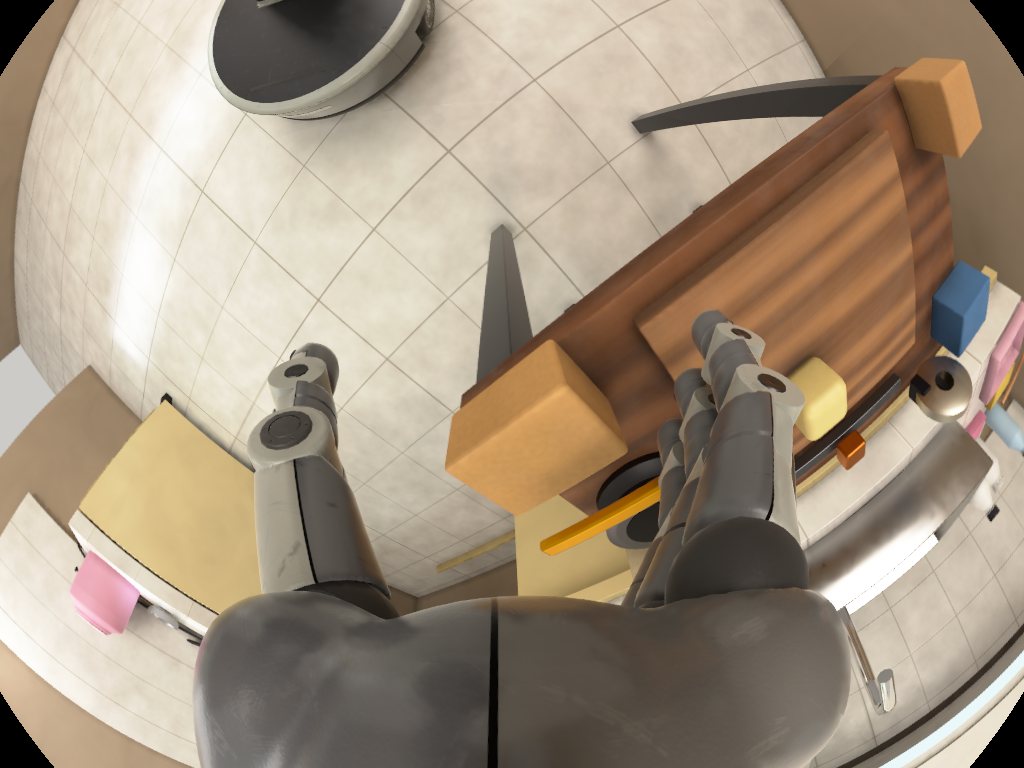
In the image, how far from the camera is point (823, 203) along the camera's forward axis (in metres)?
0.166

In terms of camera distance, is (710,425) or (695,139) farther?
(695,139)

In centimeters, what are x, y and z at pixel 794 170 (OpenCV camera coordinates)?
(20.4, -15.4, 17.0)

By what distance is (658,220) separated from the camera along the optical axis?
3.178ft

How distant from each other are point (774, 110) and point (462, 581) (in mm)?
2602

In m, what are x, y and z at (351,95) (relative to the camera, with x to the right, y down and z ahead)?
(-0.381, -0.685, 0.601)

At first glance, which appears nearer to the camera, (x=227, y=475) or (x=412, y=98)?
(x=412, y=98)

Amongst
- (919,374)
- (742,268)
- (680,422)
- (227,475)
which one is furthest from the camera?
(227,475)

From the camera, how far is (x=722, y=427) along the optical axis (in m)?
0.075

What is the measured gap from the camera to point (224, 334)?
3.626 ft

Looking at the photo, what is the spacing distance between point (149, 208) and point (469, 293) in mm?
1391

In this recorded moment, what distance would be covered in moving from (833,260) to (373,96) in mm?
1010

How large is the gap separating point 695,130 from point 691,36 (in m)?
0.330

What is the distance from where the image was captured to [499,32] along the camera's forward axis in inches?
25.49

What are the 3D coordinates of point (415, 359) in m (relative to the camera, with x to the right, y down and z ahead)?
(-0.334, -0.085, 1.214)

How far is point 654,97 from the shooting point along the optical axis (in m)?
0.752

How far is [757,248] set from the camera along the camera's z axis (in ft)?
0.620

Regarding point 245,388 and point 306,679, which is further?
point 245,388

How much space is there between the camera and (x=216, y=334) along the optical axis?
110.1 cm

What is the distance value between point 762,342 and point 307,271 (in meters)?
1.232

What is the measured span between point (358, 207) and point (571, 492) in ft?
3.280

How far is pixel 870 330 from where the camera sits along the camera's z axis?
22.2 cm

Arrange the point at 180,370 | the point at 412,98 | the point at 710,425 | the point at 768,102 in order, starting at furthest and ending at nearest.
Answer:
the point at 180,370
the point at 412,98
the point at 768,102
the point at 710,425
